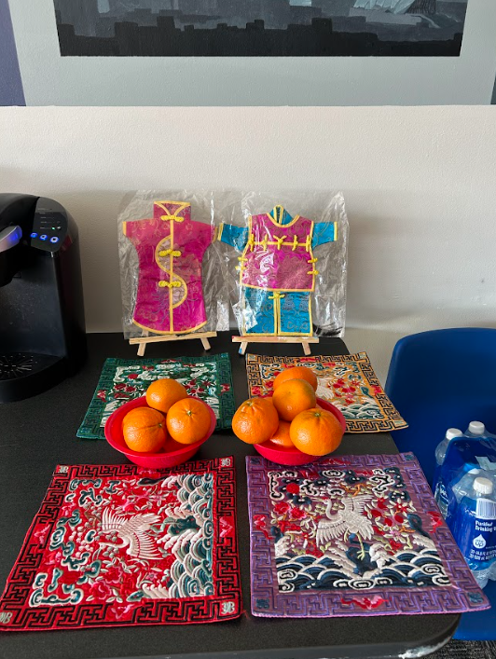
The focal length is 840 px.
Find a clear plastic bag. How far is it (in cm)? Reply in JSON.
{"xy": [171, 265], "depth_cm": 152.0}
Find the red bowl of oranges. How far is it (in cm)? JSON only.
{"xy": [291, 420], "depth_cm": 118.3}
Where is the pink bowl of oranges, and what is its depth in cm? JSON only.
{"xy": [160, 426], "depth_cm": 115.2}
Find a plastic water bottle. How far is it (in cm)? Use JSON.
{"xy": [438, 474], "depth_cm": 166.7}
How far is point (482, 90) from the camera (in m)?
1.569
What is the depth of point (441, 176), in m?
1.589
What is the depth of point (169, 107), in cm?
150.5
